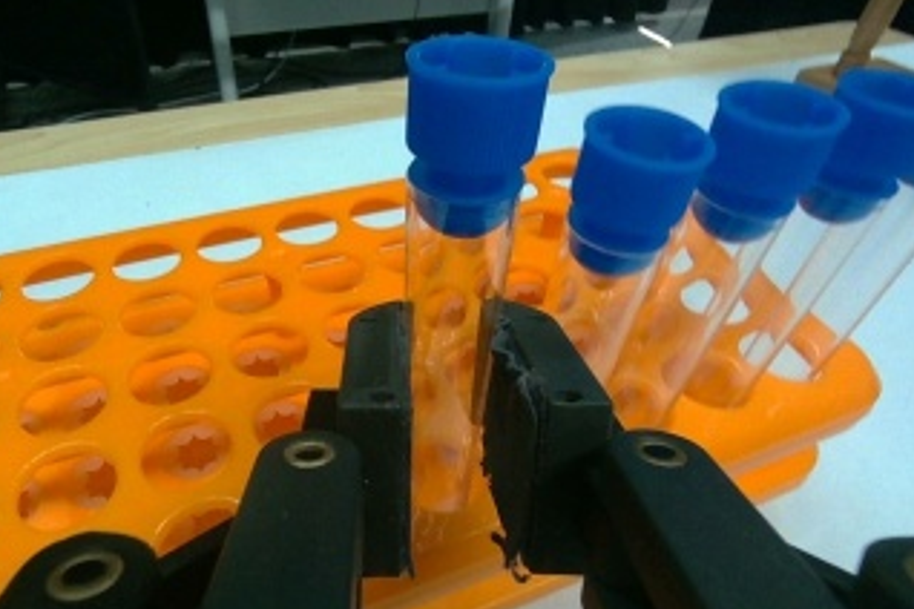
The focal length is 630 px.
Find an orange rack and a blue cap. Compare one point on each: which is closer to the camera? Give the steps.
Orange rack: pixel (38, 394), depth ≈ 13.5 cm
Blue cap: pixel (461, 119), depth ≈ 6.1 cm
Comparison: 6.1 < 13.5
Answer: blue cap
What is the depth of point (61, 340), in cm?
14.9
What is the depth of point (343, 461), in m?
0.070
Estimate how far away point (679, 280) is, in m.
0.106
